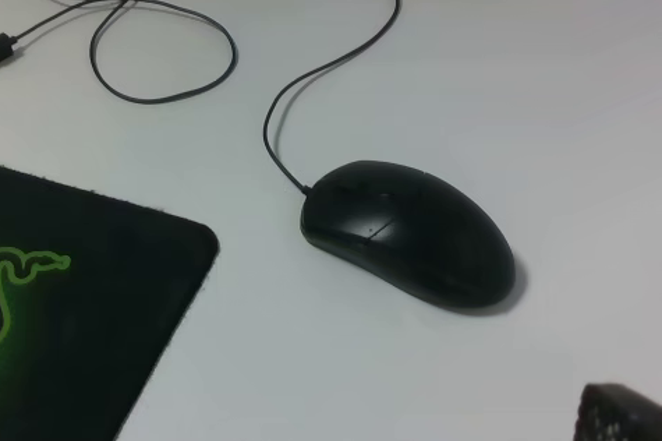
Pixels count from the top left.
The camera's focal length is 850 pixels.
(1) How broad is the mouse? Round it.
Solution: approx. 6 centimetres
(2) depth from camera for the mouse
Round it.
Solution: approx. 42 centimetres
(3) What is the length of the mouse at its widest or tallest, whichever is longer? Round it.
Solution: approx. 11 centimetres
